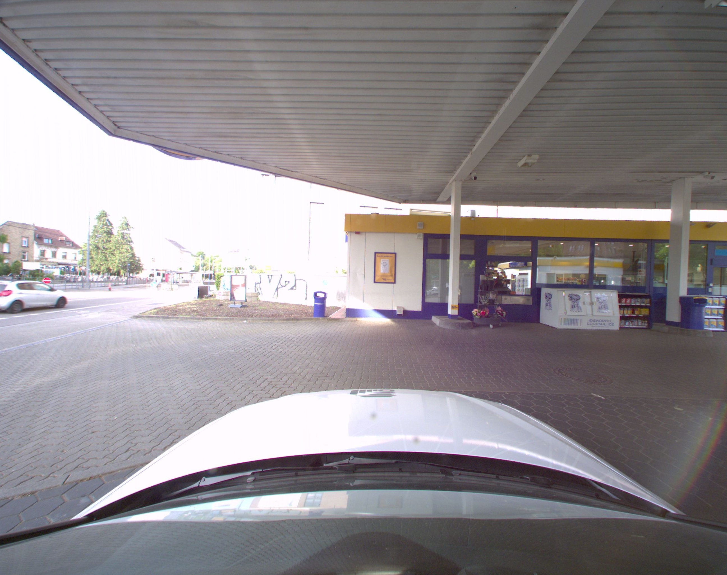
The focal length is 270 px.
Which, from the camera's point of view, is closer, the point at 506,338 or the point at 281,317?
the point at 506,338

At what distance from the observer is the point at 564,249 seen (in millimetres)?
11916

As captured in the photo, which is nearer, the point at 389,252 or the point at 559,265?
the point at 389,252

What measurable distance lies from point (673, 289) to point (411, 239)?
807cm

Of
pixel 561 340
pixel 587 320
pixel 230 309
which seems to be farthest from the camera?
pixel 230 309

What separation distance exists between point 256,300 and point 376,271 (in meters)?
12.4

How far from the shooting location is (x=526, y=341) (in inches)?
258

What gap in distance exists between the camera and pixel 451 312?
27.5ft

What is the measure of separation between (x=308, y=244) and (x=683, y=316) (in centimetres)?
3699

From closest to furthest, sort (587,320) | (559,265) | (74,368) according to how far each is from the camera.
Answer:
(74,368), (587,320), (559,265)

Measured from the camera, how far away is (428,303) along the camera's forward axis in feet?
30.6

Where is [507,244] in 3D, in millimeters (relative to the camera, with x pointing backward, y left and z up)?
(-10171, -5189, 1514)

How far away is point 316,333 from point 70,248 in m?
97.9

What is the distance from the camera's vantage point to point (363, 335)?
23.3ft

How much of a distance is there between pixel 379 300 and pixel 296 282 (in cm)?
837

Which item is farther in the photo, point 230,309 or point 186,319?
point 230,309

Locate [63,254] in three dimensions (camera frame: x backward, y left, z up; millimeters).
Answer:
(-68017, 76259, 7676)

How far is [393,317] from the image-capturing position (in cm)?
938

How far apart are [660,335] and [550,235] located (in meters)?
3.93

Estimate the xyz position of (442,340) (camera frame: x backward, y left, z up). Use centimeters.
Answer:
(-662, -180, -130)

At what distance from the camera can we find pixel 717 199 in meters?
10.1

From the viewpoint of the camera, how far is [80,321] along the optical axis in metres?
10.8

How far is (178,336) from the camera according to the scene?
7518mm
